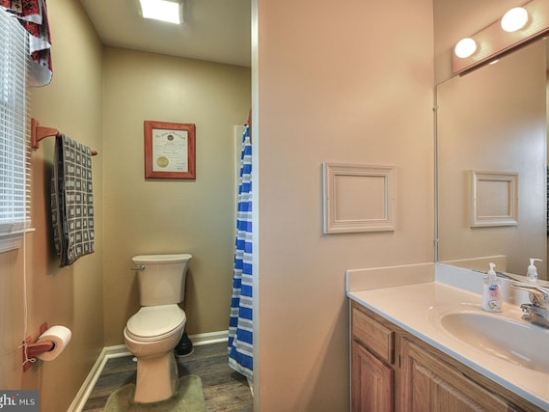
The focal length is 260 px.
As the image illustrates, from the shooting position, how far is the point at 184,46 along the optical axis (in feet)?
7.34

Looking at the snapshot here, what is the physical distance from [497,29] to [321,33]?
842 mm

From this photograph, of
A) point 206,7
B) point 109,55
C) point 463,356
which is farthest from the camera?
point 109,55

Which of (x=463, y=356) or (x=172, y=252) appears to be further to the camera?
(x=172, y=252)

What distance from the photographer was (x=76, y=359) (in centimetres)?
166

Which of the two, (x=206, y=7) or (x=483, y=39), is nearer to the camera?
(x=483, y=39)

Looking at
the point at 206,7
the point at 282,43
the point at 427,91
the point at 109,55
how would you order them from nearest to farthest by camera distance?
the point at 282,43 < the point at 427,91 < the point at 206,7 < the point at 109,55

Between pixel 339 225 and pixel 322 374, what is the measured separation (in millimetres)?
768

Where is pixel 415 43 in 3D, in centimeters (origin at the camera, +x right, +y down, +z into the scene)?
(81, -93, 147)

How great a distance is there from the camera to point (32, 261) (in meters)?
1.20

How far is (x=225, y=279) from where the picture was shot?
2.47 metres

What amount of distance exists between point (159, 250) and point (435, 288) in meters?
2.10

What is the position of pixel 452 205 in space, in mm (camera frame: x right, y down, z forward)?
(1020, -5, 1470)

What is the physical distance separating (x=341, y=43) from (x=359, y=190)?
766 mm

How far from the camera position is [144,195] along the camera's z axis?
2.30m

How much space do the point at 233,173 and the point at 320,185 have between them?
136 cm

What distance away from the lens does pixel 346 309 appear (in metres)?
1.35

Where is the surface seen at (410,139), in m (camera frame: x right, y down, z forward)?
(0.77, -0.38, 1.45)

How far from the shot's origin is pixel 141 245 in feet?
7.50

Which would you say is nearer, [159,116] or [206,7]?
[206,7]

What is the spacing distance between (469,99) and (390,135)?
466mm

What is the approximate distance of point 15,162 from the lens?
1.10 m

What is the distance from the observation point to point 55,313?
139 cm
